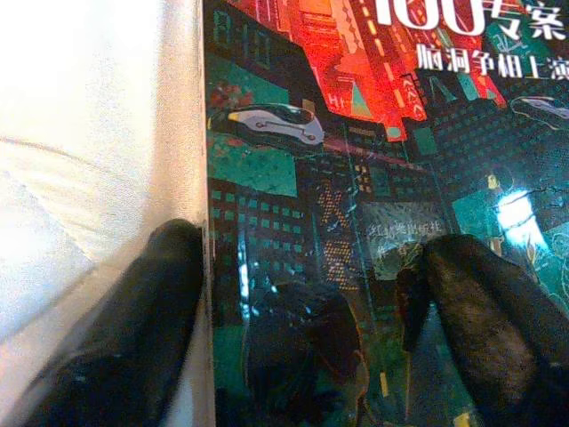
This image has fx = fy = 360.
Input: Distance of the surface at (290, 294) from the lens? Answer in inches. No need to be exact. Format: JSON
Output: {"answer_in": 3}
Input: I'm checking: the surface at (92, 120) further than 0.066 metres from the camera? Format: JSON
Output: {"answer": true}
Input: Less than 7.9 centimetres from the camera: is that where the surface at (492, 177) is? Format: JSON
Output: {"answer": false}
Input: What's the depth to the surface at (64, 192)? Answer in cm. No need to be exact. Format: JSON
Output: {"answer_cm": 9}
